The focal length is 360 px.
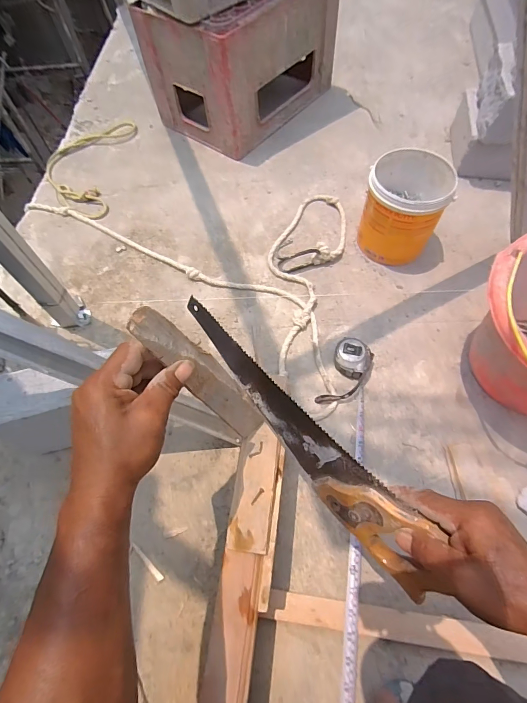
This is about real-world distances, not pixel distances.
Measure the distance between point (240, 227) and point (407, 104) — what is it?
0.692m

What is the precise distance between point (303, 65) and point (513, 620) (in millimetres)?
1270

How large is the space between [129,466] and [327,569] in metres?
0.399

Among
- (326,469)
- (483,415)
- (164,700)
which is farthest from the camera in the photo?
(483,415)

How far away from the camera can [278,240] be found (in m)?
0.813

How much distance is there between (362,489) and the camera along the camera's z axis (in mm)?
352

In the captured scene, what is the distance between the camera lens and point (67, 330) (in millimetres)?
741

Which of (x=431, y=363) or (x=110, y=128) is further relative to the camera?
(x=110, y=128)

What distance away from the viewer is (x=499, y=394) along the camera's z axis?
0.597 m

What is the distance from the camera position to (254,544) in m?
0.425

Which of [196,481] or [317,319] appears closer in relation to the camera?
[196,481]

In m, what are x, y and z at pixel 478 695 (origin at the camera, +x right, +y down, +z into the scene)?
(0.128, 0.205, 0.215)

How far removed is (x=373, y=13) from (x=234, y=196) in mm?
1132

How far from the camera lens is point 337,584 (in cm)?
51.5

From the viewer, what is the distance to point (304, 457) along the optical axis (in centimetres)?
40.0

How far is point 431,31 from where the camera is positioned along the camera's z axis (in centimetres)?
130.3

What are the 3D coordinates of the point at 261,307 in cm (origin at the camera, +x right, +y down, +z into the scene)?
(-0.3, -9.1, 74.0)

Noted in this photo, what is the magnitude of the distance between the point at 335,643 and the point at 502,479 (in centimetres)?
34.7

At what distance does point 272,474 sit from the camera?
1.507 feet

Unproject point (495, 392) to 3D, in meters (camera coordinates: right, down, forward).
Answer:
(0.387, 0.068, 0.602)

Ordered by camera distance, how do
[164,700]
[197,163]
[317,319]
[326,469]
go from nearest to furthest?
[326,469] → [164,700] → [317,319] → [197,163]

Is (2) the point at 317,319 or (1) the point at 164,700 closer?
(1) the point at 164,700

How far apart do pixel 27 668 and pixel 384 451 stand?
0.510m
